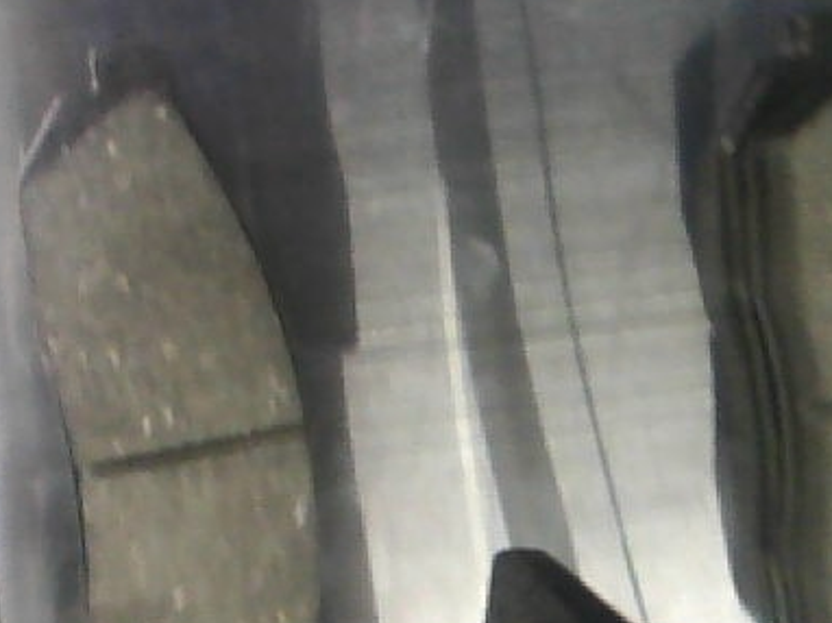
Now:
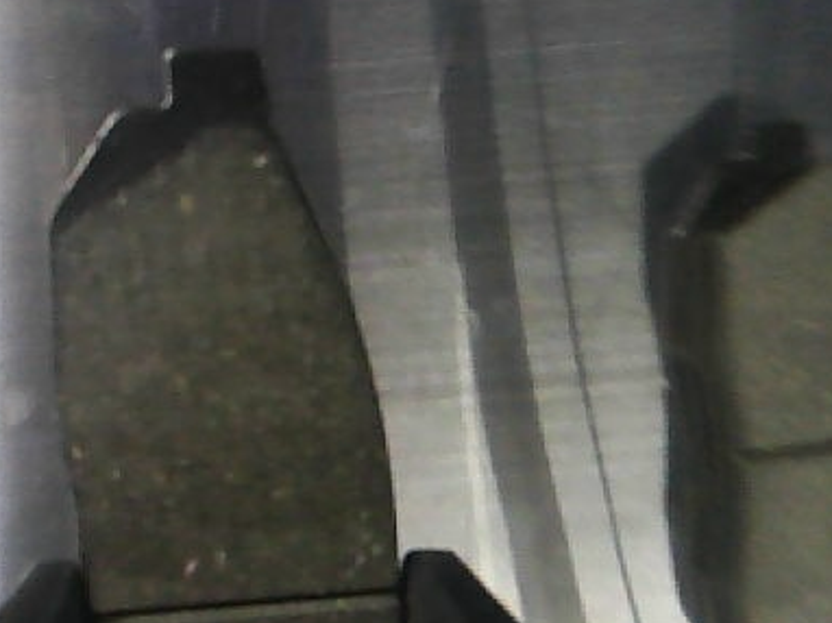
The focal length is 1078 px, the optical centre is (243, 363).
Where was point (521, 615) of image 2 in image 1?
hidden
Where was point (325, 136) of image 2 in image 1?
[298, 37]
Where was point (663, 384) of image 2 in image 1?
[709, 328]
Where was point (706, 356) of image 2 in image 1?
[768, 289]
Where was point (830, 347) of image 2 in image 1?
out of view
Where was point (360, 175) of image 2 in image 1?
[342, 84]
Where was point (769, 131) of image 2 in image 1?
[829, 20]
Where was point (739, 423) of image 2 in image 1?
[811, 370]
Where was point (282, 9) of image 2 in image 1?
out of view
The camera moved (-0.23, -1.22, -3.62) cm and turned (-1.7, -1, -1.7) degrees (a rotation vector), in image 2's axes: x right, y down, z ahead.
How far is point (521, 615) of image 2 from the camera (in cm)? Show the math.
In image 1: hidden, so can't triangulate
Depth by eye ≈ 20.9 cm
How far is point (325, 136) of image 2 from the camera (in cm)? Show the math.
In image 1: (298, 37)
Lens distortion: small
With the camera's turn undone = (298, 37) rotated by (1.7, 1, 1.7) degrees = (328, 3)
Disparity in y = 3 - 136 = -133 px
Pixels from centre = 3 - 363 = -360 px
Depth = (focal length · move down - pixels from centre · move ahead) / disparity = (1078 · (-1.22) - (-360) · (-3.62)) / (-133) = (-1315.16 - 1303.2) / (-133) = -2618.36 / (-133) = 19.7 cm
